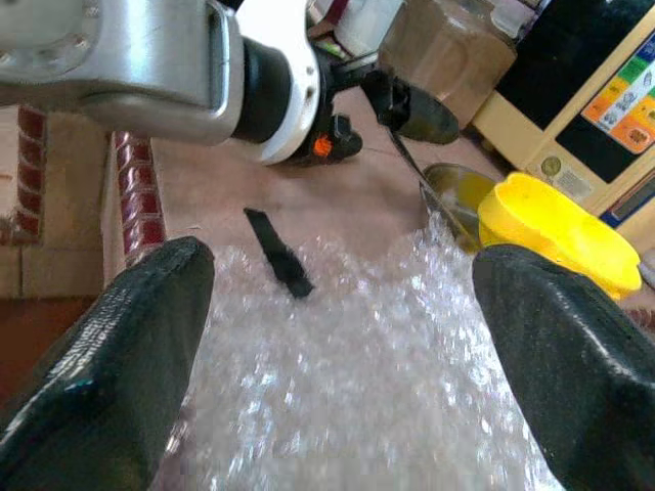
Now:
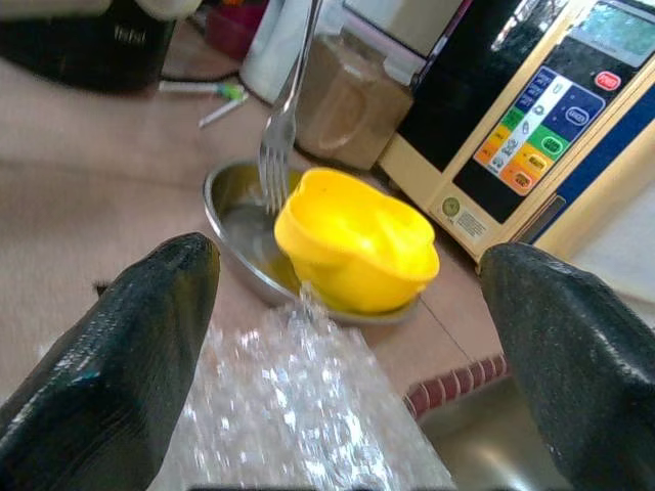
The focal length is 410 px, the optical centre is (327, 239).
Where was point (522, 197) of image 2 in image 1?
[636, 156]
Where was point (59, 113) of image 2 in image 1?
hidden
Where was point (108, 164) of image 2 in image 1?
hidden
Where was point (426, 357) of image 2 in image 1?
hidden
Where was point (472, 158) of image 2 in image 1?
[579, 114]
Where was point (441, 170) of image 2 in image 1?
[543, 128]
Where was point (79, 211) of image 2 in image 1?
[219, 148]
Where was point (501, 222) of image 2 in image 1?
[609, 182]
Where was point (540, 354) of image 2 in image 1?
on the gripper
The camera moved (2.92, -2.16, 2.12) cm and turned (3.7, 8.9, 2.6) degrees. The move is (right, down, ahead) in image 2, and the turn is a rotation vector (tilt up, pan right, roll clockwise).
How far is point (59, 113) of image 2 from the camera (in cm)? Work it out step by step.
Same point in image 1: hidden, so can't triangulate
Estimated depth ≈ 29.5 cm
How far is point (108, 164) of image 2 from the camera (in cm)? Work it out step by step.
Same point in image 1: hidden, so can't triangulate
Estimated depth ≈ 27.7 cm
